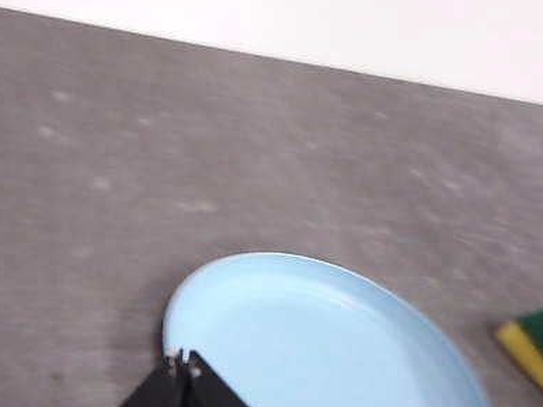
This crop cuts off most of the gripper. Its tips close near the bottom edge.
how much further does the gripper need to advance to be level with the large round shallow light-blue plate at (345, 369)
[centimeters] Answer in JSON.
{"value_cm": 25.2}
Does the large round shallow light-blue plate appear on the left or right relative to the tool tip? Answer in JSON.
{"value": "right"}
